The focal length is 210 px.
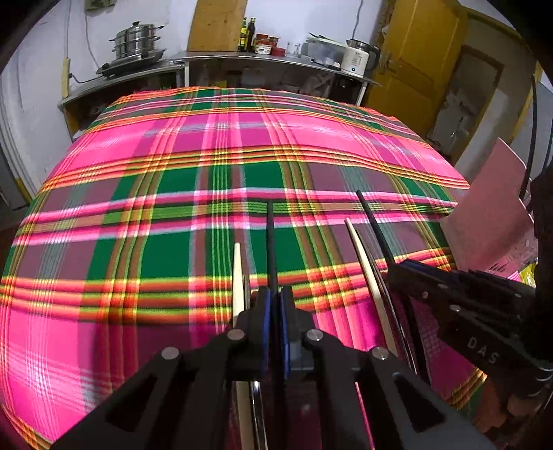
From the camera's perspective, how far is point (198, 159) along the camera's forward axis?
7.52 inches

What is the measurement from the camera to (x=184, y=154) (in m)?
0.193

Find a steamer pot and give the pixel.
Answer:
(138, 40)

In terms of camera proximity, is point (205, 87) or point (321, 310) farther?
point (205, 87)

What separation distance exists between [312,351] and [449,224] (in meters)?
0.240

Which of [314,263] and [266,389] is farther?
[314,263]

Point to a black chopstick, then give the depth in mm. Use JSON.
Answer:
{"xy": [270, 242], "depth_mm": 148}

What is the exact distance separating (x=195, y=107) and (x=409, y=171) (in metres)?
0.351

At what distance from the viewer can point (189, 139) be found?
0.211m

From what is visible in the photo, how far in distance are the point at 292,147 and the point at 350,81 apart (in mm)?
1428

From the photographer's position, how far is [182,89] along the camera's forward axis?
344mm

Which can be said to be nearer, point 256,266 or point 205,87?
point 256,266

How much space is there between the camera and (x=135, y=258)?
0.123 metres

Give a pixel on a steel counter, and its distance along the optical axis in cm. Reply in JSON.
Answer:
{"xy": [242, 57], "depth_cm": 73.2}

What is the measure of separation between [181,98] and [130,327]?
0.387m

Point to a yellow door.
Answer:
(415, 52)

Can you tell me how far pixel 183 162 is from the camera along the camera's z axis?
18.6cm

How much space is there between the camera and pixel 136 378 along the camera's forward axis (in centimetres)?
4.8

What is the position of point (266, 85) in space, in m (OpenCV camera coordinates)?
(-0.040, -1.002, 1.143)

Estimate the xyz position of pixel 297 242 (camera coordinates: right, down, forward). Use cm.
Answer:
(1.7, 0.3, 15.3)

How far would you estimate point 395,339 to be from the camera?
0.384ft

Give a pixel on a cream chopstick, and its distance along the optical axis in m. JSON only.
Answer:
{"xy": [237, 277], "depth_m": 0.129}

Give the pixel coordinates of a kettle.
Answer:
[356,57]
